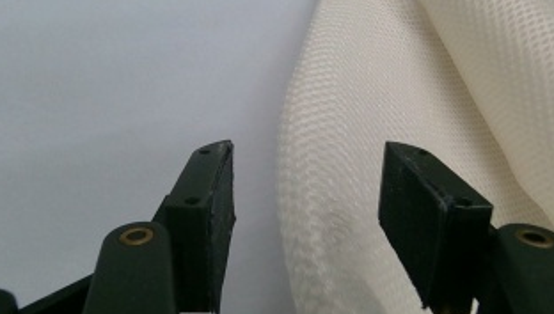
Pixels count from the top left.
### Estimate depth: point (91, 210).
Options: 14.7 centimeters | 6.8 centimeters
14.7 centimeters

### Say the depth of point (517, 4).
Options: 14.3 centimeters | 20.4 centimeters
20.4 centimeters

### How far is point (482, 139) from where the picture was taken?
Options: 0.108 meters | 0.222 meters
0.222 meters

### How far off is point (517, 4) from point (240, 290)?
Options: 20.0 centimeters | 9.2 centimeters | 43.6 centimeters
20.0 centimeters

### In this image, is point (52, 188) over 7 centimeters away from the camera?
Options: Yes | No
Yes

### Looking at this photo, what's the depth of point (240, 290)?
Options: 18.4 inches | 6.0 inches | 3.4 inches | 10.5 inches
6.0 inches

